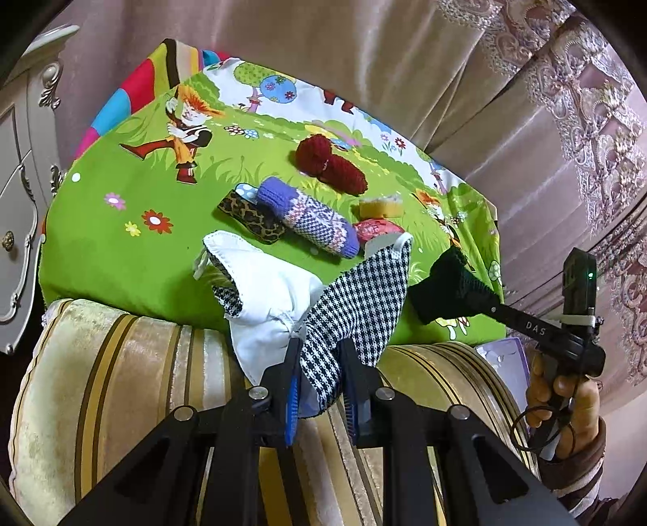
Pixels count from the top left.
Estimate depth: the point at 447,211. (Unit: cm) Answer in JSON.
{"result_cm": 63.9}
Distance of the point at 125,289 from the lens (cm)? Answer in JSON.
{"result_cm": 16.0}
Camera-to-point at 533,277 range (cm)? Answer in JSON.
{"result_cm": 99.3}
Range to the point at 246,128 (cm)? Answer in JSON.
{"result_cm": 37.8}
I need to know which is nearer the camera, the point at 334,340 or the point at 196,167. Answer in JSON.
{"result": "point at 334,340"}
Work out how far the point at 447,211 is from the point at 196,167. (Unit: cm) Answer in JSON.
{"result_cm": 64.9}
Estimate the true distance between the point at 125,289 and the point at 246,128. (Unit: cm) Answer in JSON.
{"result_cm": 35.8}
